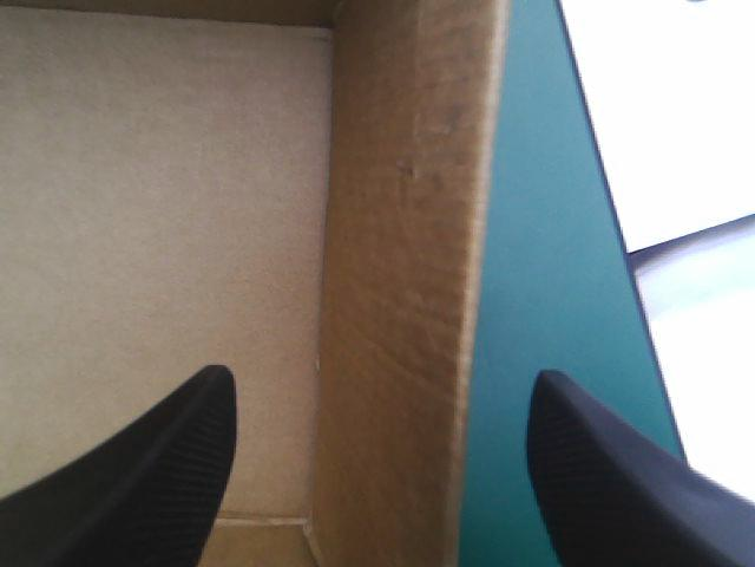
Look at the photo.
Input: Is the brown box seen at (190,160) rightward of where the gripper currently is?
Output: Nope
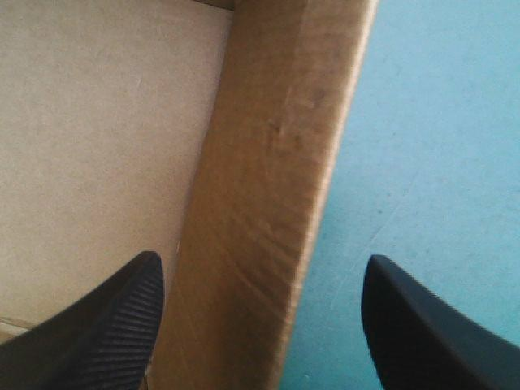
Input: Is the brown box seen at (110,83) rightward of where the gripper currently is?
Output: Nope
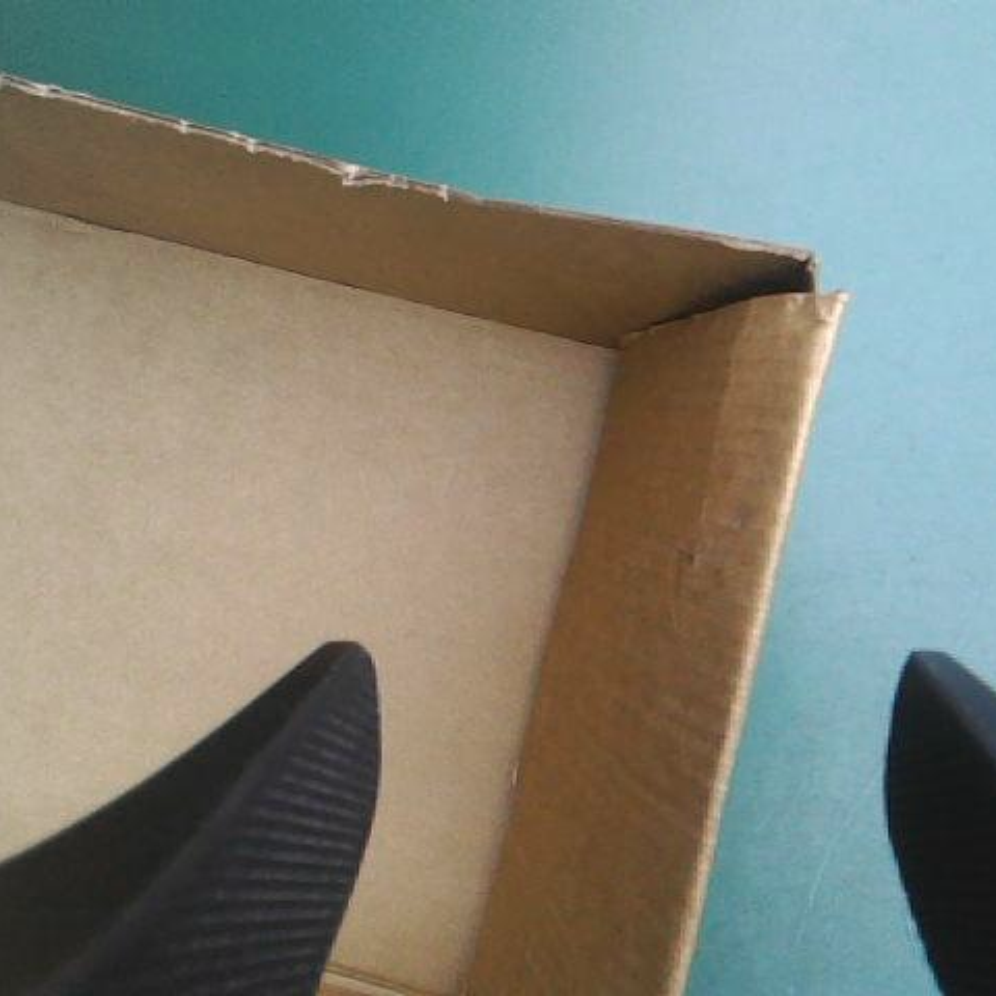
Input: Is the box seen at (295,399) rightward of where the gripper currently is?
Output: Nope
